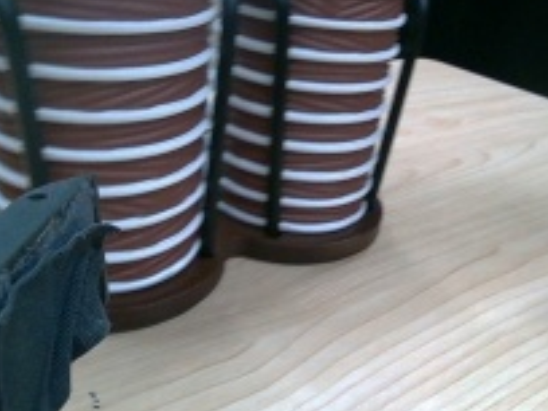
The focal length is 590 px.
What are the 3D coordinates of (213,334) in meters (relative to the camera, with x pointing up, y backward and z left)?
(-0.051, -0.230, 0.024)

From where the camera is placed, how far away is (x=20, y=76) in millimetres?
175

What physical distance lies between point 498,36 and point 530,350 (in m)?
1.420

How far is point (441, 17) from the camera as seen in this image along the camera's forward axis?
5.379 feet

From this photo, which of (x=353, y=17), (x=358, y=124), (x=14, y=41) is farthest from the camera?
(x=358, y=124)

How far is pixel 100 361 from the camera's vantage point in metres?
0.211

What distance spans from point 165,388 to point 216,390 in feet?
0.058

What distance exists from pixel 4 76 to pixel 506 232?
267 millimetres

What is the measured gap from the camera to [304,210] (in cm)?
27.6

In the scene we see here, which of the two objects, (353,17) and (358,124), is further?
(358,124)

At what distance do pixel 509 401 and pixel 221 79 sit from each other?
161 mm

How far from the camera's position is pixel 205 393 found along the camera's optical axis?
7.97 inches

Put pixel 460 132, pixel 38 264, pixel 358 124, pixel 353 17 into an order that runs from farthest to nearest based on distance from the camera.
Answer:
pixel 460 132 > pixel 358 124 > pixel 353 17 > pixel 38 264

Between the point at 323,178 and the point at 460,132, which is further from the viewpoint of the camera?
the point at 460,132

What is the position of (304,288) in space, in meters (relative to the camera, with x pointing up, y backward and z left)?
(-0.037, -0.264, -0.014)

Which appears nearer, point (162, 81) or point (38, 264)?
point (38, 264)

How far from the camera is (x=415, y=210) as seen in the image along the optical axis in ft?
1.129

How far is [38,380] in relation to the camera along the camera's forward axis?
80mm

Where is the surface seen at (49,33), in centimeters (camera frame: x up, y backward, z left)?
(5.2, -17.5, 6.7)

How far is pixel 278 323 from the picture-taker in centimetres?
24.0

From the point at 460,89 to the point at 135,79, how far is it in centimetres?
49.5

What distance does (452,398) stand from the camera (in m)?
0.210

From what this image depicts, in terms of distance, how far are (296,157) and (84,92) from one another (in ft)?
0.349
